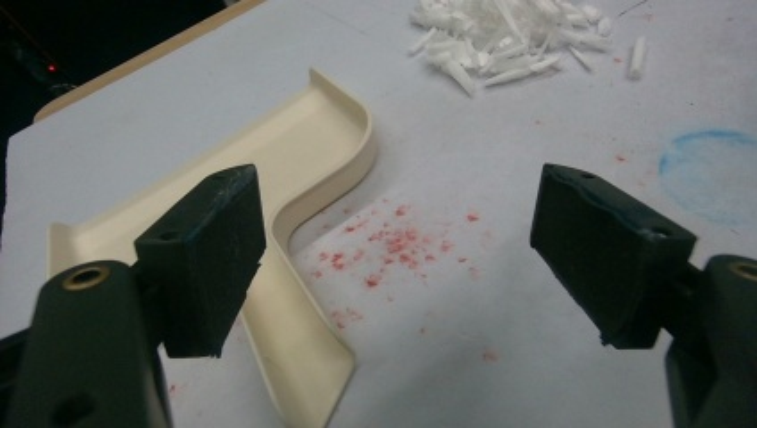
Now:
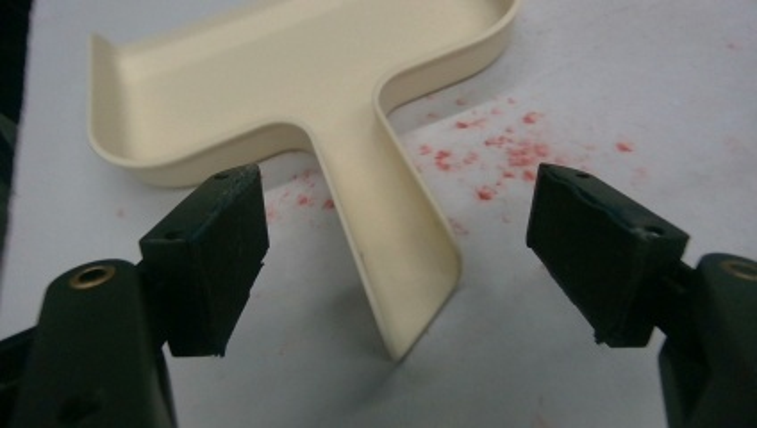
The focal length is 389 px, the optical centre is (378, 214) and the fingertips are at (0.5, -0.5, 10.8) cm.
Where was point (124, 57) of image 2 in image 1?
[78, 235]
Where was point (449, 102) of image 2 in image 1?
[338, 213]
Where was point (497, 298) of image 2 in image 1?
[389, 365]
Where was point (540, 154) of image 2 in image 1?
[410, 238]
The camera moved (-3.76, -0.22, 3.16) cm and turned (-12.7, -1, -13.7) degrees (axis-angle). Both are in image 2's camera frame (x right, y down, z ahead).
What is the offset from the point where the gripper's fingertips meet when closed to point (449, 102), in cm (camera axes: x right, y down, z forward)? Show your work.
Match in image 1: (338, 213)
Lens distortion: small
With the camera's turn undone = (338, 213) rotated by (12.7, 1, 13.7) degrees = (356, 117)
Parallax in x = 356 - 449 = -93 px
Pixels from centre = 356 - 378 = -22 px
Depth = (focal length * move right - pixels from centre * move ahead) / parallax = (389 * (-3.76) - (-22) * 3.16) / (-93) = (-1462.64 - (-69.52)) / (-93) = -1393.12 / (-93) = 15.0 cm
Right of the camera = (x - centre x) * depth / focal length = (449 - 378) * 15.0 / 389 = 2.7 cm
Down from the camera = (y - centre y) * depth / focal length = (102 - 214) * 15.0 / 389 = -4.3 cm
Offset = (right, down, depth) - fingertips = (2.7, -4.3, 15.0) - (0.5, -0.5, 10.8) = (2.2, -3.8, 4.2) cm
Between the fingers? no
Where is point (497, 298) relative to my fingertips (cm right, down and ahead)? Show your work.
Match in image 1: (389, 365)
Lens distortion: small
With the camera's turn undone = (389, 365) rotated by (12.7, 1, 13.7) degrees = (371, 272)
Parallax in x = 371 - 497 = -126 px
Pixels from centre = 371 - 378 = -7 px
Depth = (focal length * move right - pixels from centre * move ahead) / parallax = (389 * (-3.76) - (-7) * 3.16) / (-126) = (-1462.64 - (-22.12)) / (-126) = -1440.52 / (-126) = 11.4 cm
Right of the camera = (x - centre x) * depth / focal length = (497 - 378) * 11.4 / 389 = 3.5 cm
Down from the camera = (y - centre y) * depth / focal length = (298 - 214) * 11.4 / 389 = 2.5 cm
Offset = (right, down, depth) - fingertips = (3.5, 2.5, 11.4) - (0.5, -0.5, 10.8) = (3.0, 3.0, 0.6) cm
Between the fingers? no
